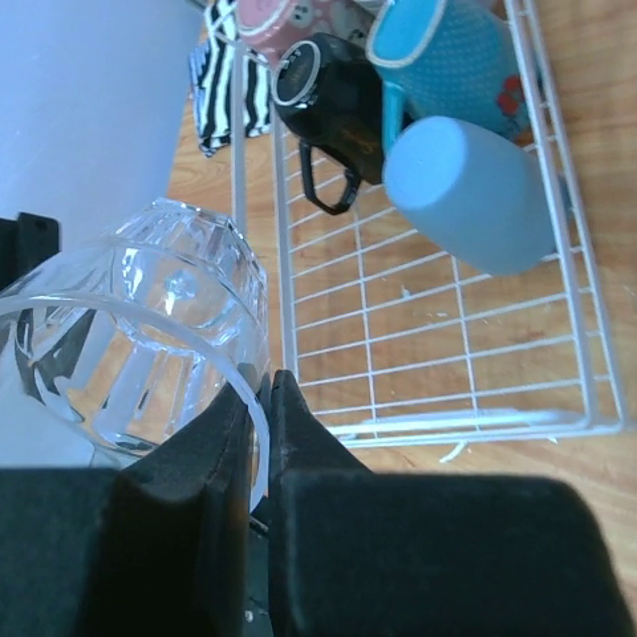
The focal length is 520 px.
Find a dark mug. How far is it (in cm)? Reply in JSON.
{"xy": [327, 86], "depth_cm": 34.5}
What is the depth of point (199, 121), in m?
0.725
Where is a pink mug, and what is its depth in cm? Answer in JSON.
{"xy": [271, 25], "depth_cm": 38.8}
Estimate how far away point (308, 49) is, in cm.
35.3
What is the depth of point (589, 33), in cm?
37.2
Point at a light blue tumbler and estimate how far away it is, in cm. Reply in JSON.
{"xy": [466, 186], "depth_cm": 26.3}
